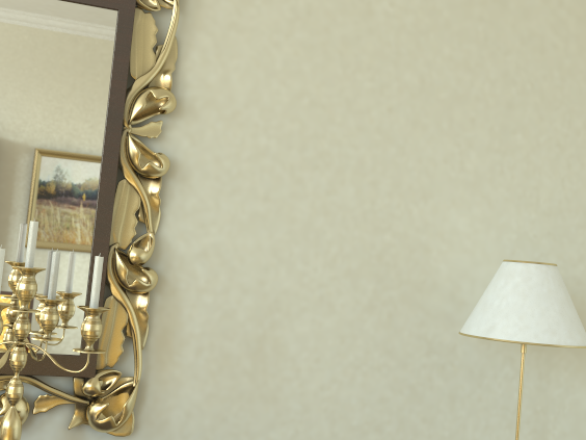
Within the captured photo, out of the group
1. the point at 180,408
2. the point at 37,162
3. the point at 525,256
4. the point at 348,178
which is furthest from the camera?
the point at 525,256

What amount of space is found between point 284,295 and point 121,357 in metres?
0.50

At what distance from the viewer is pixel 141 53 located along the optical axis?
2.60 meters

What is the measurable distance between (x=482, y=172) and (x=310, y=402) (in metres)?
0.93

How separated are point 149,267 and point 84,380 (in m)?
0.35

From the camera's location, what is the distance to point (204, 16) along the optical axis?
2694mm

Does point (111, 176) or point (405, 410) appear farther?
point (405, 410)

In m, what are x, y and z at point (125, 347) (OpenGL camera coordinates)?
(-0.47, -0.36, -2.61)

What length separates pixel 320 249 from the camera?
2802 millimetres

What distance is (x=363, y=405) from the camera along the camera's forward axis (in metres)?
2.84

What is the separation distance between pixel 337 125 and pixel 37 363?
111 centimetres

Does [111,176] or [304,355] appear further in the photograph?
[304,355]

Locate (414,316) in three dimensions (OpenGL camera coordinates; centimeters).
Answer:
(38, -30, -290)

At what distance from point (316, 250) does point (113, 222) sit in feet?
2.02

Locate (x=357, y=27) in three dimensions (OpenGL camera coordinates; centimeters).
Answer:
(20, 60, -285)

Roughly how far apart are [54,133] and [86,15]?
1.11 ft

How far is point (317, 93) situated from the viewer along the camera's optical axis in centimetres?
281

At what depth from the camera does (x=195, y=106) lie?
2.68m

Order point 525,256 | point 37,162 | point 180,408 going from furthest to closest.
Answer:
point 525,256
point 180,408
point 37,162

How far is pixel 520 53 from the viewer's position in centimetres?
305

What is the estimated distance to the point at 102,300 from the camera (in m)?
2.53

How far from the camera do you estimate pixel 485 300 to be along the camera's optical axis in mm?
2638
